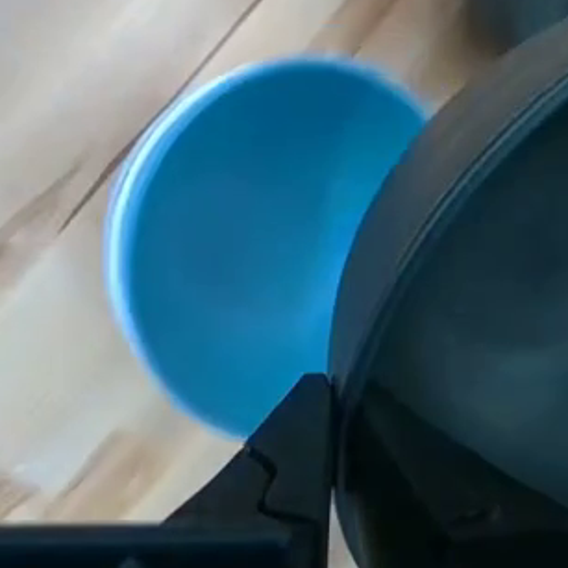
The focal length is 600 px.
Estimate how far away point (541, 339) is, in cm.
14.2
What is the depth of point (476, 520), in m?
0.058
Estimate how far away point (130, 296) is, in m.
0.249
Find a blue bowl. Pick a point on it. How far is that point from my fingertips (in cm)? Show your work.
Where the fingertips would meet: pixel (338, 403), depth: about 11.0 cm
Blue bowl: pixel (263, 160), depth: about 29.1 cm
Ahead = object depth - fingertip depth = 29.1 - 11.0 = 18.1 cm
Right of the fingertips: about -1.9 cm
Down from the fingertips: about -8.6 cm
Straight-line distance = sqrt(ahead^2 + right^2 + down^2) = sqrt(18.1^2 + (-1.9)^2 + (-8.6)^2) = 20.1 cm
